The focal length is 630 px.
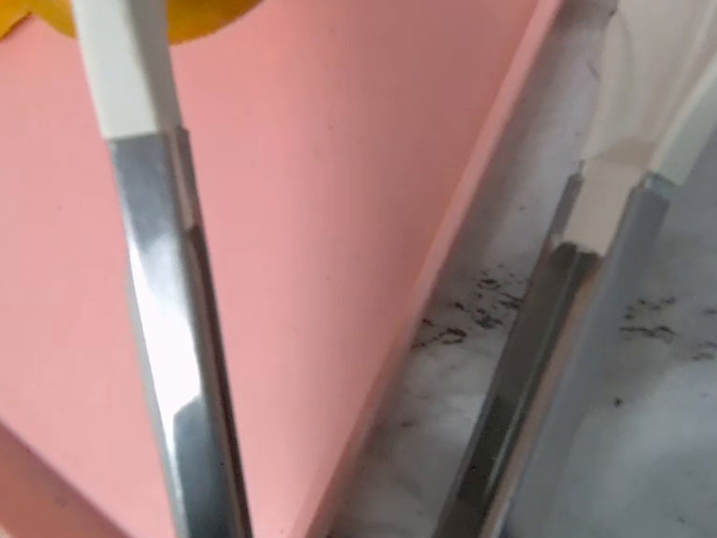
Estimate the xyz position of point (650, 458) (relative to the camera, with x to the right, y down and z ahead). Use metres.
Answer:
(0.049, 0.029, 0.106)

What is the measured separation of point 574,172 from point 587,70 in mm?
17

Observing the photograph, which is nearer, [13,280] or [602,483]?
[602,483]

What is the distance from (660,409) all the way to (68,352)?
12.9 cm

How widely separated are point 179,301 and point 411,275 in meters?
0.052

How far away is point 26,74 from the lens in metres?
0.158

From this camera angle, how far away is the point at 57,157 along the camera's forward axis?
6.03 inches

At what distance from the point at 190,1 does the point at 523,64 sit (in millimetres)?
55

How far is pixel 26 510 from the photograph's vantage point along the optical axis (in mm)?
148

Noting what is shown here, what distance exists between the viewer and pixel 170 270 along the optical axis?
0.076 metres

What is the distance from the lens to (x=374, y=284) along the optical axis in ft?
0.396

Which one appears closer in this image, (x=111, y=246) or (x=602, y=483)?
(x=602, y=483)

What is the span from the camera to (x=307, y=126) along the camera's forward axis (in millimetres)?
127

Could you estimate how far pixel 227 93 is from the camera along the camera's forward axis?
0.134 meters

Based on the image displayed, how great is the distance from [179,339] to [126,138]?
2.3 cm

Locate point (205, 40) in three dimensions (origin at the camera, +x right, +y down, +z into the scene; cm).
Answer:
(-3.3, -4.7, 13.6)

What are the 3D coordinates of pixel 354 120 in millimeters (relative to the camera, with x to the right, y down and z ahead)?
(-1, -27, 122)

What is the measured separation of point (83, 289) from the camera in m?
0.150

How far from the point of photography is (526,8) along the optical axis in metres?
0.110

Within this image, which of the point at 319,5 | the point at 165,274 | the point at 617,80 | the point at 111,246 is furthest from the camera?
the point at 111,246

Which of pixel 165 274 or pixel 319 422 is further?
pixel 319 422

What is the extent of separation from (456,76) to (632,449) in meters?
0.068

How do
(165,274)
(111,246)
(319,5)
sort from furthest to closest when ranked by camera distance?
(111,246) → (319,5) → (165,274)
